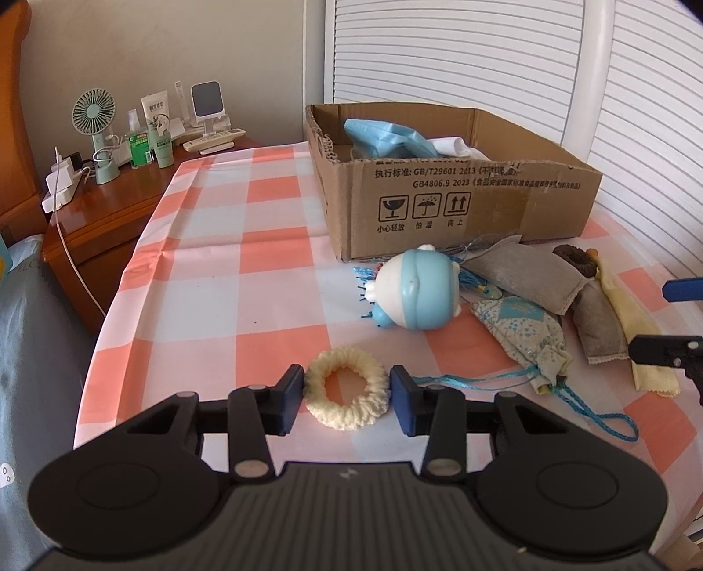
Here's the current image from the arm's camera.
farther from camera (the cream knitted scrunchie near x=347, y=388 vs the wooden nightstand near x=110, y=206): The wooden nightstand
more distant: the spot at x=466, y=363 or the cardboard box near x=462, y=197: The cardboard box near x=462, y=197
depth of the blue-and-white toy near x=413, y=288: 16.7cm
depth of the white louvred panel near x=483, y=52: 46.2cm
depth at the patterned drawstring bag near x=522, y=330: 16.6cm
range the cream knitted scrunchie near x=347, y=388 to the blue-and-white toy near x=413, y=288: 6.1cm
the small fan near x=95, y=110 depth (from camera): 43.9cm
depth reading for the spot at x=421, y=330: 19.6cm
